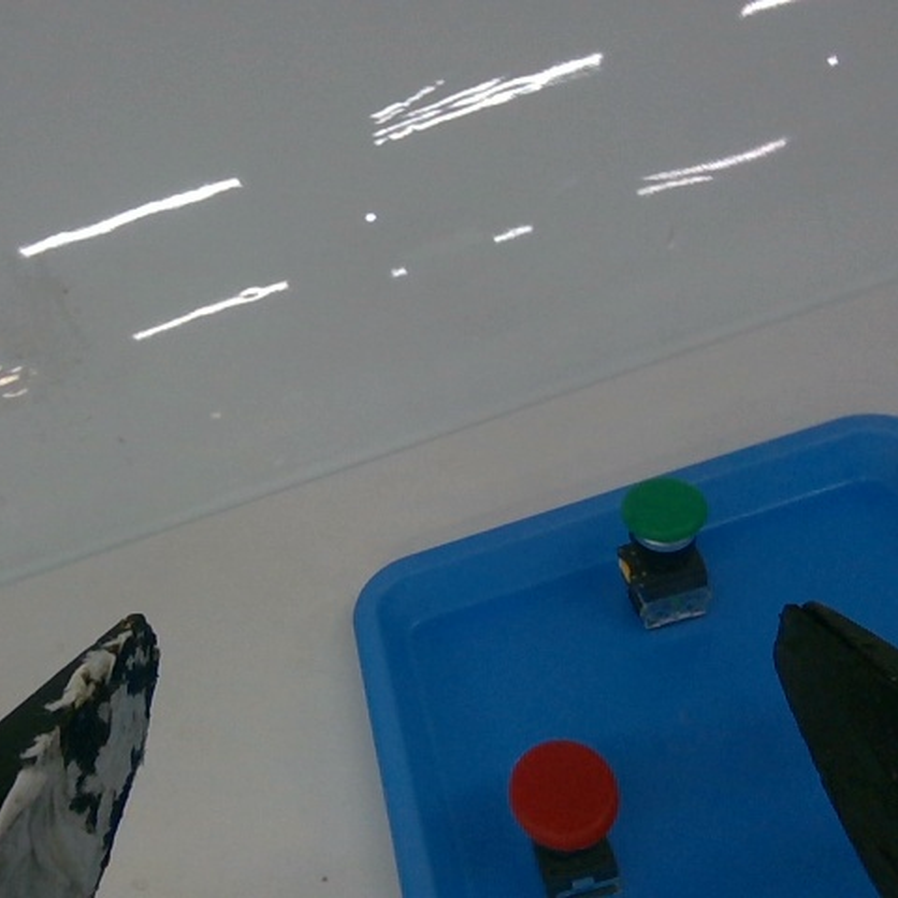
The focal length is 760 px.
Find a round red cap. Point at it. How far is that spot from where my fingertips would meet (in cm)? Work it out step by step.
Where the fingertips would meet: pixel (465, 638), depth ≈ 10.0 cm
Round red cap: pixel (562, 784), depth ≈ 26.3 cm
Forward = object depth - fingertip depth = 26.3 - 10.0 = 16.3 cm
Right of the fingertips ≈ 4.8 cm
Down from the fingertips ≈ 8.8 cm
Straight-line distance = sqrt(forward^2 + right^2 + down^2) = sqrt(16.3^2 + 4.8^2 + 8.8^2) = 19.1 cm
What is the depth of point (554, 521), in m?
0.412
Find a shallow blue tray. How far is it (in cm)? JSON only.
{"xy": [504, 640], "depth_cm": 39.7}
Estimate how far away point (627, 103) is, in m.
0.503
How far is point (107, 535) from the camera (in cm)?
55.1
